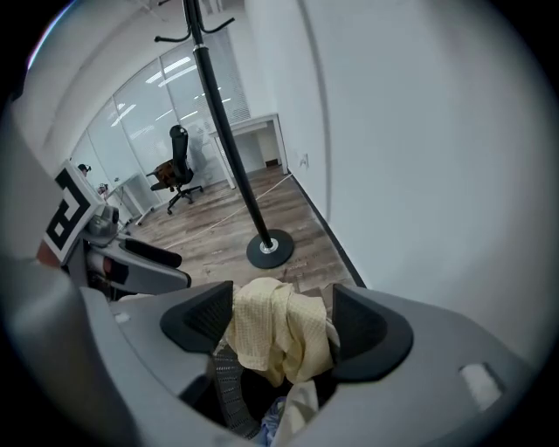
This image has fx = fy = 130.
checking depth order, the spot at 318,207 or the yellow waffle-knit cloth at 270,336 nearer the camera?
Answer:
the yellow waffle-knit cloth at 270,336
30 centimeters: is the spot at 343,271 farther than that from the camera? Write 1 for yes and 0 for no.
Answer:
1
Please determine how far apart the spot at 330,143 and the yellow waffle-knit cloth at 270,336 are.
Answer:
60.6 centimeters
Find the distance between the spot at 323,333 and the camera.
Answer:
15.4 centimeters
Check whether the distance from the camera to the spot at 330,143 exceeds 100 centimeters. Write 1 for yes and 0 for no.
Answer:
0
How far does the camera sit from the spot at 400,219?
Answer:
24.3 centimeters
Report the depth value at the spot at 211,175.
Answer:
202.1 centimeters
